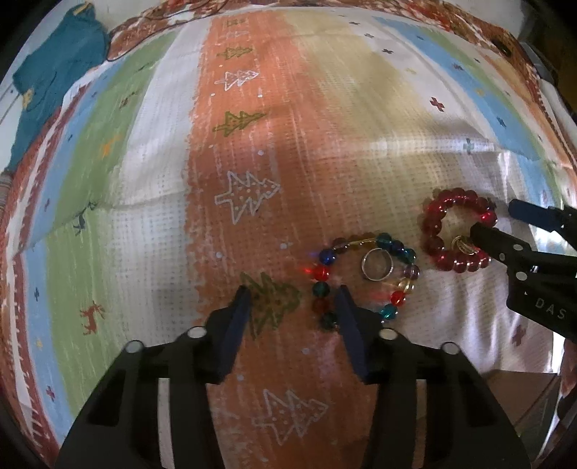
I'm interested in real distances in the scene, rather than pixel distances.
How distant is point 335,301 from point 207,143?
139 millimetres

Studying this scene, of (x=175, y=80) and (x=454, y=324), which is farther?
(x=175, y=80)

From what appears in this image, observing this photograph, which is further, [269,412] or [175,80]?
[175,80]

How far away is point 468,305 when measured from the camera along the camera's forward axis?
0.360 feet

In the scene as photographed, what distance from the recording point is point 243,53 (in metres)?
0.185

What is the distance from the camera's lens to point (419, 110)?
152 millimetres

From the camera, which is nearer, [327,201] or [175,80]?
[327,201]

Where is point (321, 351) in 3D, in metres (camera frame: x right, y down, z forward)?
(0.016, 0.061, 0.108)

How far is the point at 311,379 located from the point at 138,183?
176 mm

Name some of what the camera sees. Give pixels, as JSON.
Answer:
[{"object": "gold ring", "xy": [462, 245]}, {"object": "teal cloth", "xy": [54, 72]}, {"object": "thin dark cord", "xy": [144, 39]}, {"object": "red bead bracelet", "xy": [432, 231]}, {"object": "silver ring", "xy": [376, 264]}, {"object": "multicoloured bead bracelet", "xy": [392, 249]}]

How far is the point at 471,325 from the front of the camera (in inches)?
4.16

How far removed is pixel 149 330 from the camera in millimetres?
106

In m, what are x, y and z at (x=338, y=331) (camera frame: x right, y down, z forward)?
(0.025, 0.051, 0.112)

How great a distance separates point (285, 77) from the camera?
0.553ft

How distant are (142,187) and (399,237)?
7.09 inches

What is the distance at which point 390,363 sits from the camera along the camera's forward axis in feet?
0.200

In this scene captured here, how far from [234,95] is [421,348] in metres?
0.219

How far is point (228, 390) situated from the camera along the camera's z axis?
0.097 m
